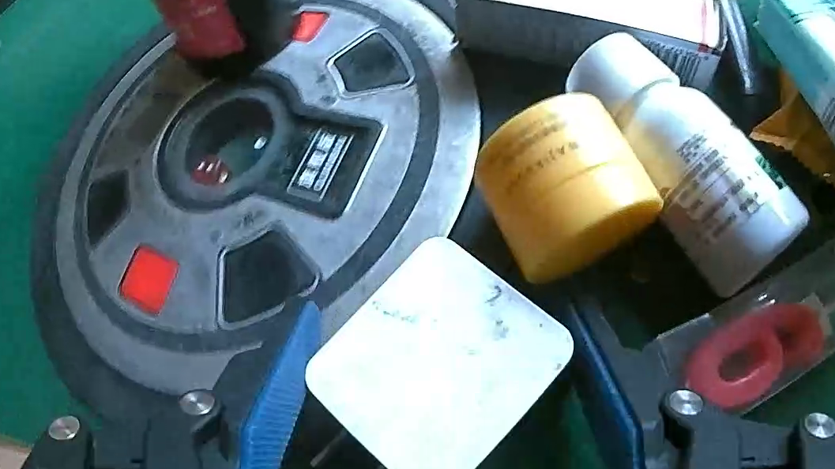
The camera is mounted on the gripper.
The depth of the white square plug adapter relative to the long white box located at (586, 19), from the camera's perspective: closer.
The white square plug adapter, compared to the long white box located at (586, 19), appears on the left side in the image.
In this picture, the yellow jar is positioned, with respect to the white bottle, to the left.
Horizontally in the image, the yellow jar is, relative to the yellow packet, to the left.
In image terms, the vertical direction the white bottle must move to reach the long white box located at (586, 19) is up.
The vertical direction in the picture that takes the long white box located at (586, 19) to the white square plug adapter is down.
